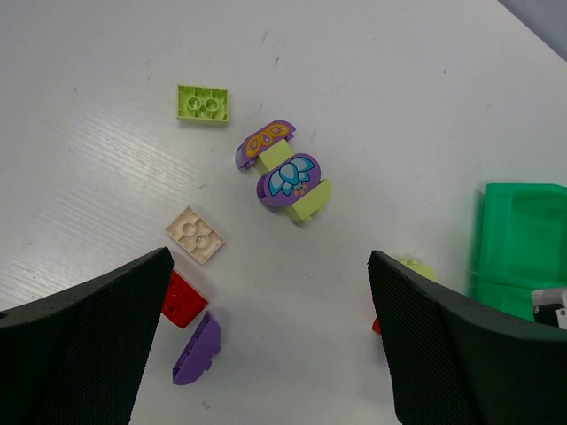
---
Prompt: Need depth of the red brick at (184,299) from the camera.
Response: 29.3 cm

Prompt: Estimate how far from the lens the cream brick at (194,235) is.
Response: 32.1 cm

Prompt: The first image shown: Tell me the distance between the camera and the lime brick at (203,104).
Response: 33.3 cm

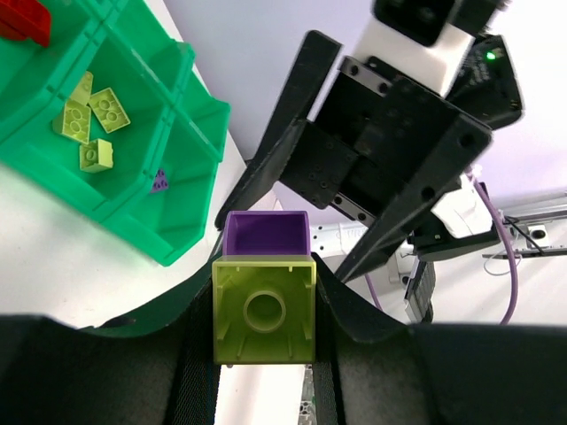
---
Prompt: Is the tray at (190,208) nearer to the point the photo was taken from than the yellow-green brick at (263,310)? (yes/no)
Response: no

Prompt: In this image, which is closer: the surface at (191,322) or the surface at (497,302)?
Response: the surface at (191,322)

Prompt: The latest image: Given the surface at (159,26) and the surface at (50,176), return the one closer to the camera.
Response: the surface at (50,176)

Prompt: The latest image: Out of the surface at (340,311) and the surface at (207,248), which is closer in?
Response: the surface at (340,311)

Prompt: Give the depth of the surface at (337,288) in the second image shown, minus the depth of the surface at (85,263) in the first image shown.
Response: -20.5 cm

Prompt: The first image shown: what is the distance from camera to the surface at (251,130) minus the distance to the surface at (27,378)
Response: 29.0 cm

